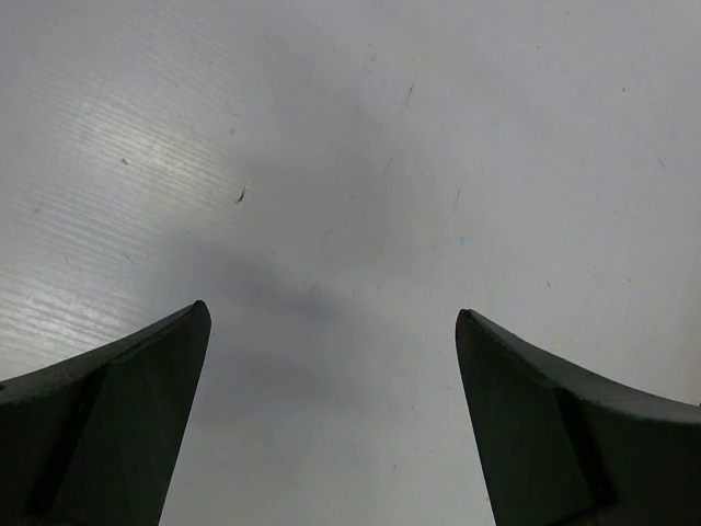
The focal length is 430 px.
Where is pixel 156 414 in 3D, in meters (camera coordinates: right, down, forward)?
(-0.050, 0.038, 0.110)

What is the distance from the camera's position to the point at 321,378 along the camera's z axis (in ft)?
1.019

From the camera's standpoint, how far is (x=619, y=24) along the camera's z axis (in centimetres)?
37.8

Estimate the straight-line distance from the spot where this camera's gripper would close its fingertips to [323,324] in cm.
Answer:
16.0

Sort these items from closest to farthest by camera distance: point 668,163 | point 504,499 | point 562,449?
1. point 562,449
2. point 504,499
3. point 668,163

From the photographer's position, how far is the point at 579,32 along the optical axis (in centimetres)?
36.3

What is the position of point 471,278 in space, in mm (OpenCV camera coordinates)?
(100, 11, 350)

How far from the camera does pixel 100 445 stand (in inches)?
3.38

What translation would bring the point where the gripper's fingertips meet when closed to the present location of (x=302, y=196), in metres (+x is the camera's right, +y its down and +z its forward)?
(-0.025, -0.064, 0.141)

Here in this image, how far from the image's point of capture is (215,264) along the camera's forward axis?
0.900ft

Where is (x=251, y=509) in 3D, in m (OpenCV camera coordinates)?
(-0.069, 0.173, 0.302)

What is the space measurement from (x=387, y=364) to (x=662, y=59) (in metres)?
0.388

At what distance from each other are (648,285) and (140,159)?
473mm

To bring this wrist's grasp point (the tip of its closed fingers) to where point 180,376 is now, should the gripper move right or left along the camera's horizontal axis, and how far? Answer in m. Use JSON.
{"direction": "left", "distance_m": 0.043}

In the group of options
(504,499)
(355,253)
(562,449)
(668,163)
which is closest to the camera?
(562,449)

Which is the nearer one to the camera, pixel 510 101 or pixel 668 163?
pixel 510 101

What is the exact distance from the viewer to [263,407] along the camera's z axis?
0.974ft

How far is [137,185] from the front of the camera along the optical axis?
253mm

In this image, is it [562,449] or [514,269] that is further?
[514,269]

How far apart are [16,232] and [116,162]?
65 millimetres

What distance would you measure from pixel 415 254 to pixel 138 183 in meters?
0.195

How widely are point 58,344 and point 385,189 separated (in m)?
0.230

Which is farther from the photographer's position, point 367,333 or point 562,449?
point 367,333

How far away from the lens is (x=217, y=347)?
28.1 centimetres

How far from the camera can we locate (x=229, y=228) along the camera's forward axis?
0.275 metres

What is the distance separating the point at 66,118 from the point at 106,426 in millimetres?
216

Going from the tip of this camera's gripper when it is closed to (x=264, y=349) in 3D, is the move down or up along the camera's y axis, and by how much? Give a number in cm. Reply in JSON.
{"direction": "down", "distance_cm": 3.9}
